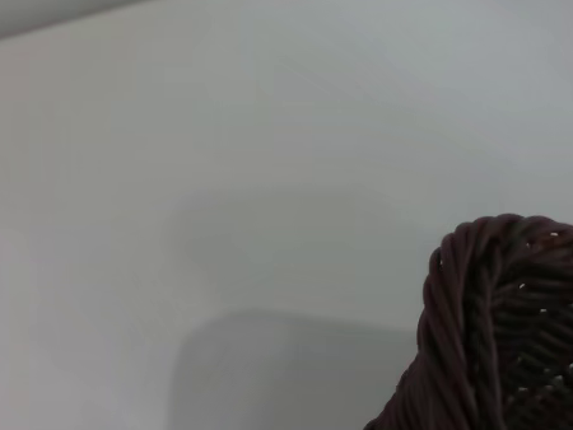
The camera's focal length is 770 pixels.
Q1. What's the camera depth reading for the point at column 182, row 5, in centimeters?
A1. 40.3

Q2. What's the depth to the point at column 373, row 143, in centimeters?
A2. 37.8

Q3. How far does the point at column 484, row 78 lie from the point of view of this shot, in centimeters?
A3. 41.9

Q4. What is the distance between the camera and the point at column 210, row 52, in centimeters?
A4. 39.0

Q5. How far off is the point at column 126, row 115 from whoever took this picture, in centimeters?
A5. 35.7

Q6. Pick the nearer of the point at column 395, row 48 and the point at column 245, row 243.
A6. point at column 245, row 243

